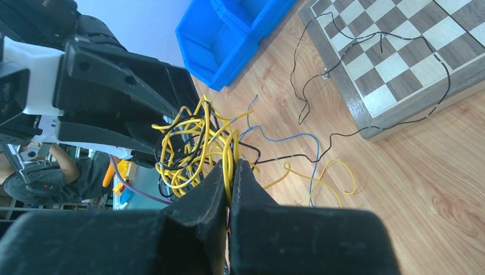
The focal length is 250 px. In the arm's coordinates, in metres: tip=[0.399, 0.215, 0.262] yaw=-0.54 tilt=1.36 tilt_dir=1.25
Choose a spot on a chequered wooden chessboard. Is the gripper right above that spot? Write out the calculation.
Chequered wooden chessboard: pixel (412, 57)
Spot straight below the gripper: (375, 203)
Error right in the image ≈ 0.085 m
Error up in the image ≈ 0.159 m
Image right, in the arm's axes = (cos(yaw), sin(yaw)) = (cos(-0.54), sin(-0.54)) = (0.858, -0.514)
Image up, in the arm's axes = (-sin(yaw), cos(yaw)) = (0.514, 0.858)
Move = error right × image right + error up × image up = 0.085 × (0.858, -0.514) + 0.159 × (0.514, 0.858) = (0.155, 0.093) m
Goal = tip + move = (0.399, 0.215) + (0.155, 0.093) = (0.554, 0.308) m
Length of the move = √(0.155² + 0.093²) = 0.181 m
Lined up (within 0.02 m)? 0.181 ≥ 0.02, so no
